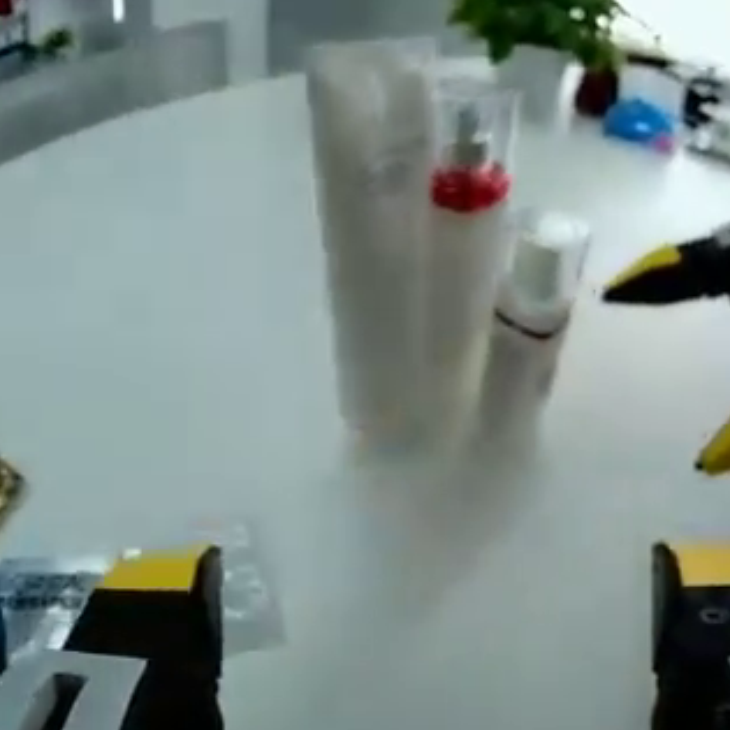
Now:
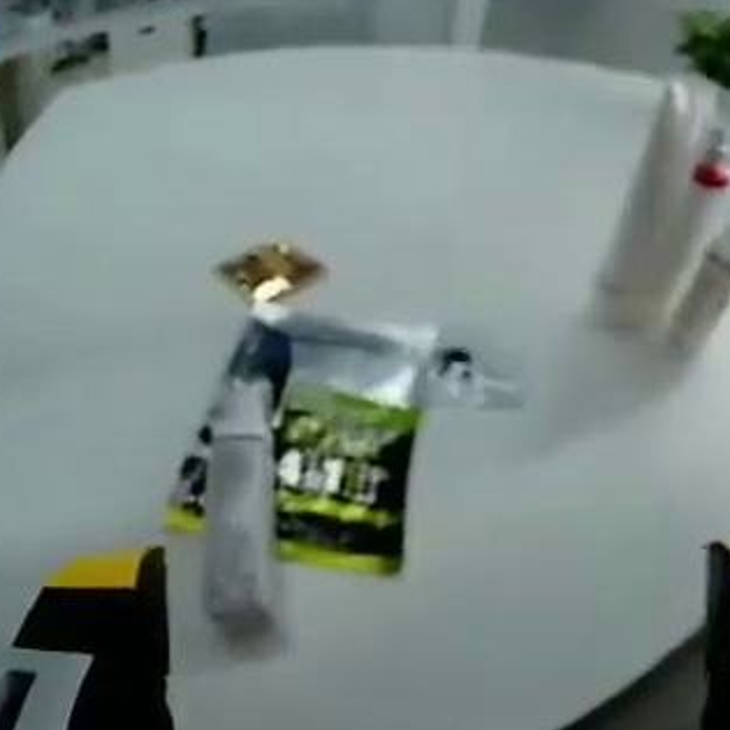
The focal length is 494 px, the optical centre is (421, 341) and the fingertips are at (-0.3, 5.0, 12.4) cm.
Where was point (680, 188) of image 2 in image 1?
[414, 226]
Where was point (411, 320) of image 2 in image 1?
[130, 538]
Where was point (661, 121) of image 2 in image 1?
[331, 138]
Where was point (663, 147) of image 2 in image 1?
[350, 173]
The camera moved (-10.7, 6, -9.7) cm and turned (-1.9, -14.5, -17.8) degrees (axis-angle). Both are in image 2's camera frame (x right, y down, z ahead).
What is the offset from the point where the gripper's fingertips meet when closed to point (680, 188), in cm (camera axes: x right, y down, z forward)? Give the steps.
In image 1: (414, 226)
Lens distortion: too large to triangulate
Depth ≈ 26.7 cm
Right of the camera ≈ 16.1 cm
Down from the camera ≈ -9.5 cm
From the fingertips = (right, down, depth) − fingertips = (16.1, -9.5, 26.7) − (-0.3, 5.0, 12.4) = (16.4, -14.5, 14.3) cm
Between the fingers? no
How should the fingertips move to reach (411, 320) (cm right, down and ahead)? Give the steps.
In image 1: (130, 538)
Lens distortion: too large to triangulate
Depth ≈ 32.3 cm
Right of the camera = (x − centre x) × depth / focal length = (411 − 421) × 32.3 / 494 = -0.7 cm
Down from the camera = (y − centre y) × depth / focal length = (320 − 341) × 32.3 / 494 = -1.4 cm
From the fingertips = (right, down, depth) − fingertips = (-0.7, -1.4, 32.3) − (-0.3, 5.0, 12.4) = (-0.4, -6.4, 19.9) cm
Between the fingers? no
